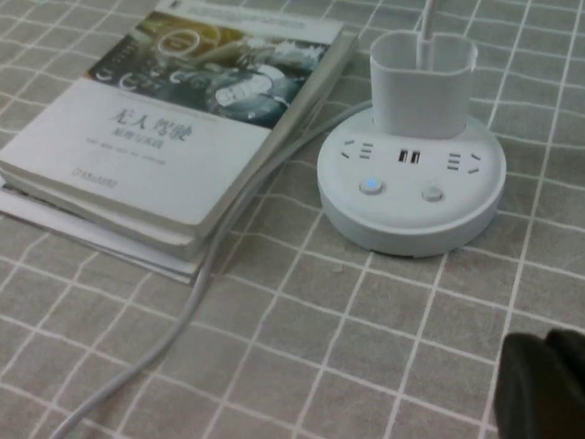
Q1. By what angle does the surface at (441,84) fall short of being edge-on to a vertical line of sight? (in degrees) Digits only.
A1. 0

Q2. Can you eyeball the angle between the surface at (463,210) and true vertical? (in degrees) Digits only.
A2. 70

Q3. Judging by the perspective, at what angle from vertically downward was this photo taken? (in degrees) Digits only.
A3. 39

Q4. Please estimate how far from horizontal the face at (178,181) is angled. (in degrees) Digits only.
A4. 1

